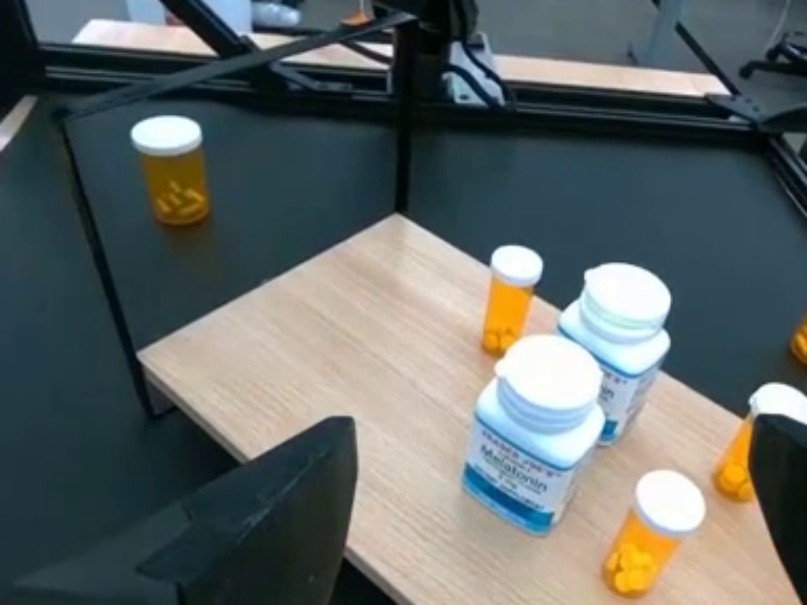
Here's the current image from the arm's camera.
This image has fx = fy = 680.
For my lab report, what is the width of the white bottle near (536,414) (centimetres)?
4.9 cm
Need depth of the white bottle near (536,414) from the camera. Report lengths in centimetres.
25.8 cm
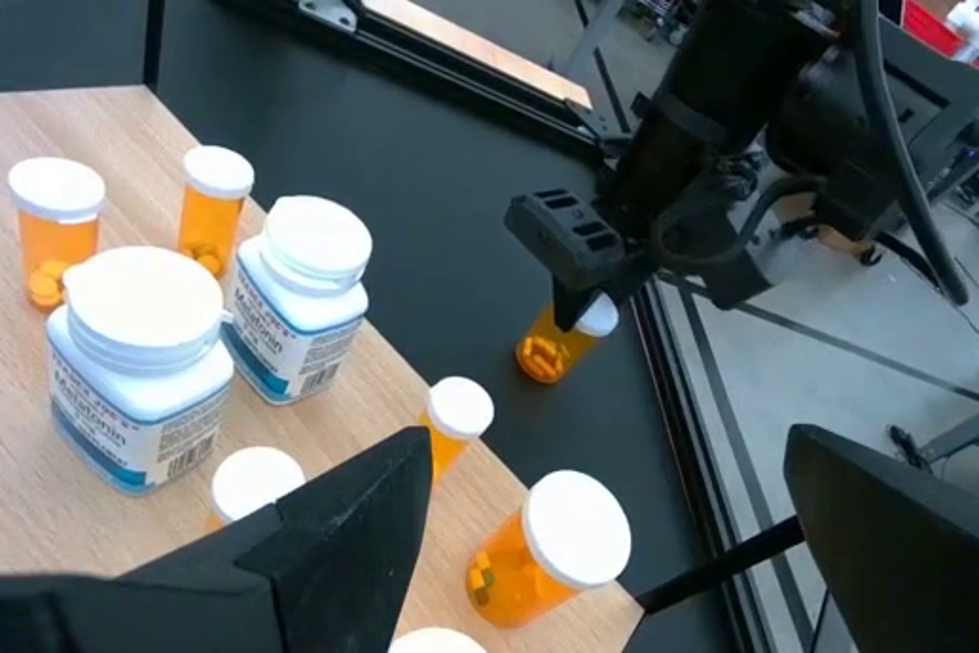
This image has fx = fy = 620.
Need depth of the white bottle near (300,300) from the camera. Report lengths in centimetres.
23.4 cm
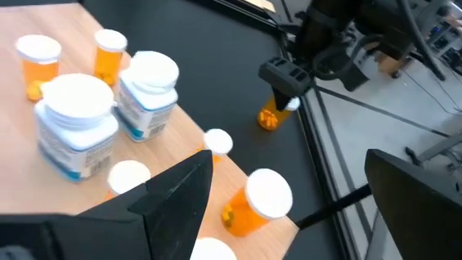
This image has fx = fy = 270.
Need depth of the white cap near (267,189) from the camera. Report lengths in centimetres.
23.3 cm
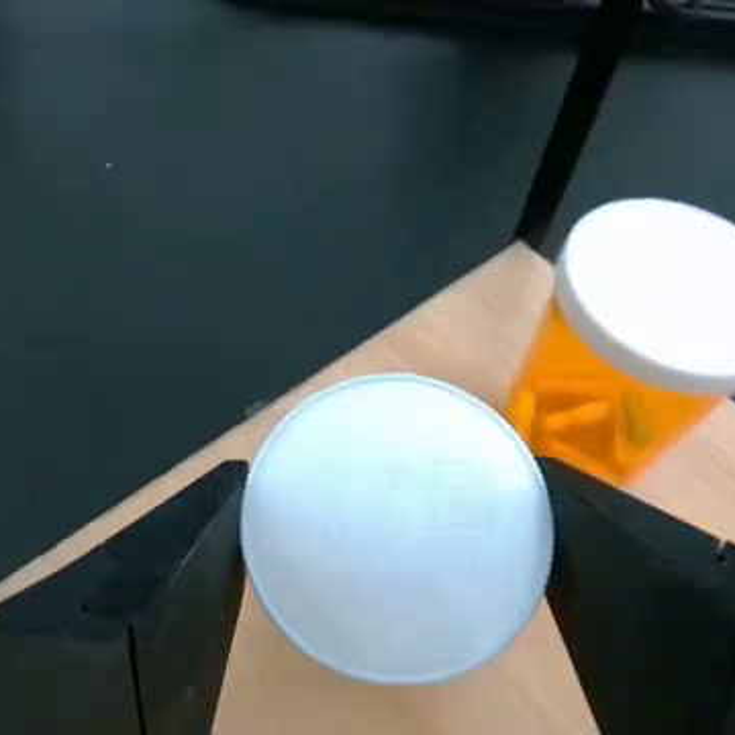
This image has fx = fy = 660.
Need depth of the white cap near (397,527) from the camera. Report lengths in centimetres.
9.3 cm
